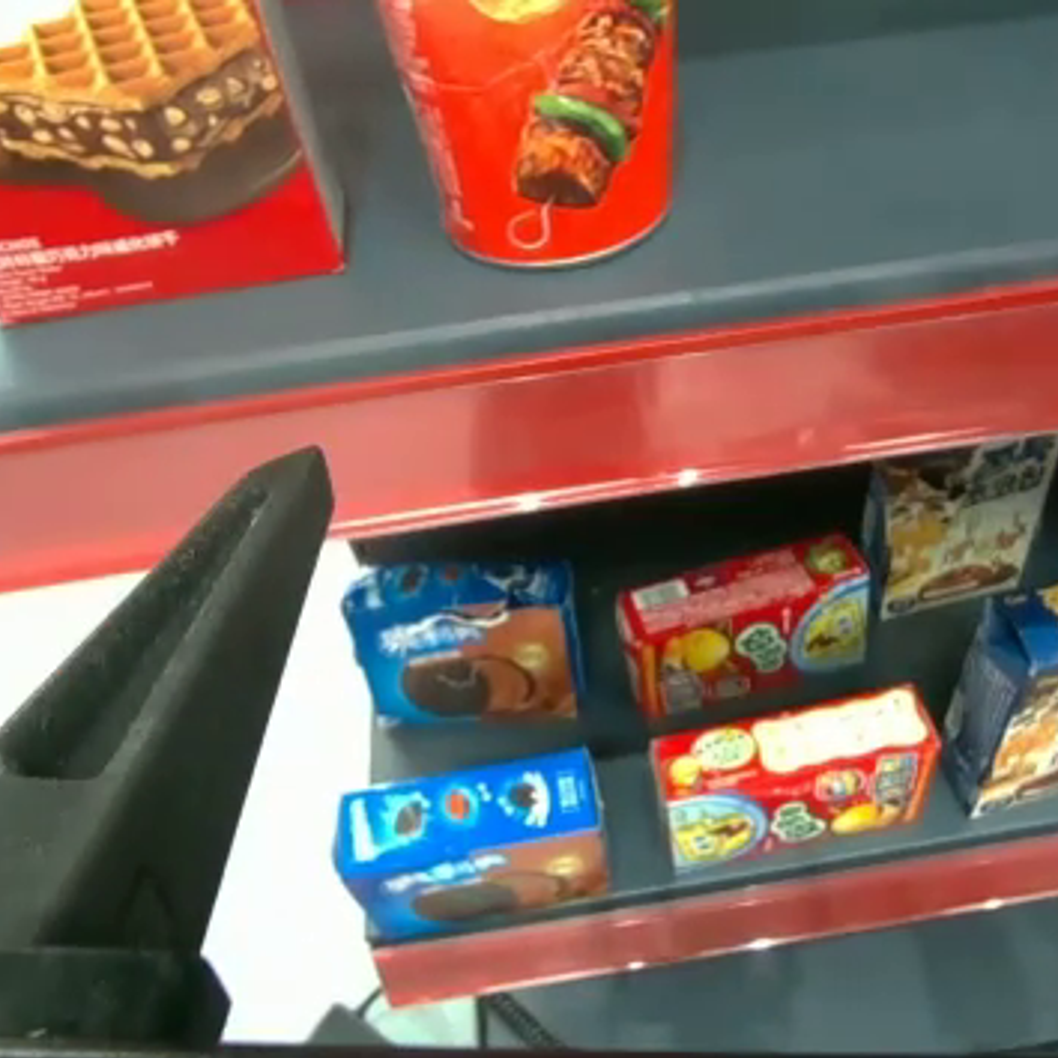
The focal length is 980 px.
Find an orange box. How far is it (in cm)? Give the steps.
Pixel: (793, 778)
Edge pixels: (667, 805), (939, 747)
Size in the image = √((939 - 667)² + (805 - 747)²) = 278 px
True size ≈ 15.1 cm
Distance from the camera = focal length · true size / size in the image = 980 · 15.1 / 278 = 53.2 cm
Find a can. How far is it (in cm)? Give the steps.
Pixel: (542, 76)
Edge pixels: (422, 132), (673, 132)
Size in the image = 673 - 422 = 251 px
True size ≈ 6.5 cm
Distance from the camera = focal length · true size / size in the image = 980 · 6.5 / 251 = 25.4 cm
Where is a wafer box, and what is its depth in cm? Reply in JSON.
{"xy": [88, 124], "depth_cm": 23.1}
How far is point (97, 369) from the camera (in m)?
0.251
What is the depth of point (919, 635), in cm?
66.7
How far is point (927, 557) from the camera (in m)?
0.643
